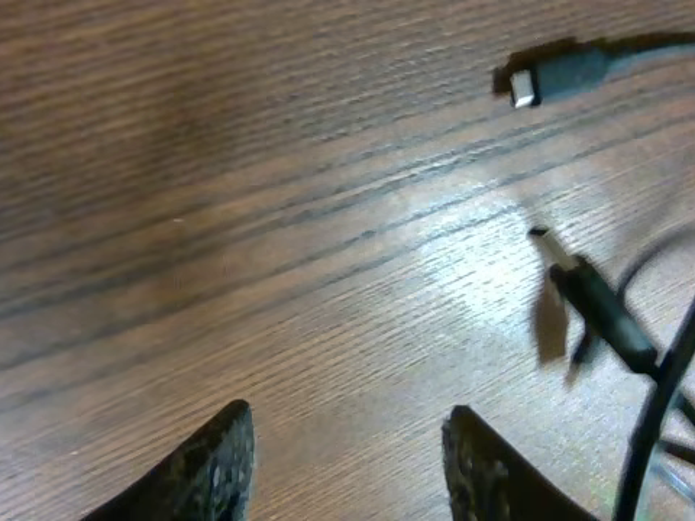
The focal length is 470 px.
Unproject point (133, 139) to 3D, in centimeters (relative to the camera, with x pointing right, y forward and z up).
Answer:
(-4.5, 9.9, 2.5)

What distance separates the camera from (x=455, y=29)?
117 millimetres

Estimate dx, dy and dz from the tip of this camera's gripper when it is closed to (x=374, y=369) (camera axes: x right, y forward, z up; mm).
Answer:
(7, 50, 0)

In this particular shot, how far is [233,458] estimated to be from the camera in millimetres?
73

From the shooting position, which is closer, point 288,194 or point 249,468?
point 249,468

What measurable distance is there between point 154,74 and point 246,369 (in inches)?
2.97

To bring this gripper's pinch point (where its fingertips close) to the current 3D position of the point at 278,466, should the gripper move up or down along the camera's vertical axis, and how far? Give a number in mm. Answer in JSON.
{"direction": "down", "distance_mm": 29}

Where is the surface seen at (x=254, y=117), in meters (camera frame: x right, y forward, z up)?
(-0.021, 0.107, 0.032)

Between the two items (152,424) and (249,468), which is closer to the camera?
(249,468)

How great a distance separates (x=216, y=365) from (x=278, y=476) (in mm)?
46

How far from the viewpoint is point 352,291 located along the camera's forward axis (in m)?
0.132

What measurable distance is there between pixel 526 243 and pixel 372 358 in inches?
2.44

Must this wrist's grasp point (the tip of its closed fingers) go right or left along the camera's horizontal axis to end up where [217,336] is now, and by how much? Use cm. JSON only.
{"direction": "left", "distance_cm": 3.5}

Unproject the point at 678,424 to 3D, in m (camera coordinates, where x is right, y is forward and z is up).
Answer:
(0.168, 0.232, -0.084)

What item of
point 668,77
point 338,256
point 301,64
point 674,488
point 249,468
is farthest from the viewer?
point 674,488

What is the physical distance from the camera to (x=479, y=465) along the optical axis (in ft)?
0.236

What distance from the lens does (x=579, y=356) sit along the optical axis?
0.182 meters

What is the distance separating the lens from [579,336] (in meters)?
0.178

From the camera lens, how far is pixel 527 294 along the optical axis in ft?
0.522

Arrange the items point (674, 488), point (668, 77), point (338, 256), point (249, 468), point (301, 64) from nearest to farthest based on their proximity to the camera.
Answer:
point (249, 468) < point (301, 64) < point (338, 256) < point (668, 77) < point (674, 488)

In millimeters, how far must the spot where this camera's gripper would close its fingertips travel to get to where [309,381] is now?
44

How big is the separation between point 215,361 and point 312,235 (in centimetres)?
4.1

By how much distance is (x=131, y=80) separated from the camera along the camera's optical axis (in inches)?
3.75

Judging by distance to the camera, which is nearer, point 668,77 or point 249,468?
point 249,468

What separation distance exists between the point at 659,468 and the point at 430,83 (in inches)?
9.58

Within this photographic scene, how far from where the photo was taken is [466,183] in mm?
134

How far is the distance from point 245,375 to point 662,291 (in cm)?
17.1
